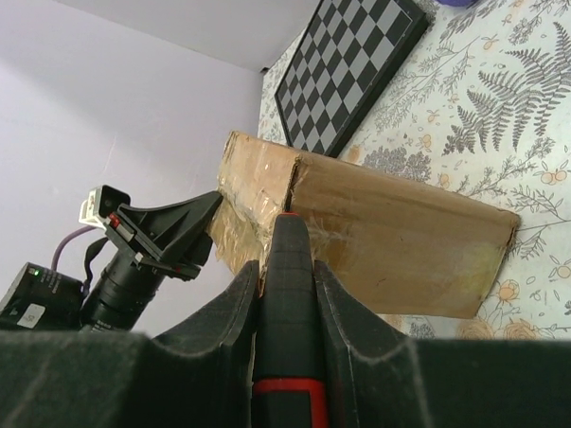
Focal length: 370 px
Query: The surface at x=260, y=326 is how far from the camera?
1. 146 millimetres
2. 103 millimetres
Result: 2
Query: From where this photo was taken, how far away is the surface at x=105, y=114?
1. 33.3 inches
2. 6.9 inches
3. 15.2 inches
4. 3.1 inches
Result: 1
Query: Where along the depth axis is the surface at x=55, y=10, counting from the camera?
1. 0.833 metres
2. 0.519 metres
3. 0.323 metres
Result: 1
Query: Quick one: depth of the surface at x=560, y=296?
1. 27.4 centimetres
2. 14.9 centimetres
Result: 1
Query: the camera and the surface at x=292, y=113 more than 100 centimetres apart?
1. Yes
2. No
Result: 2
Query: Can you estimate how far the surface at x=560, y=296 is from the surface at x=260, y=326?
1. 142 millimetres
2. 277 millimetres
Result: 2
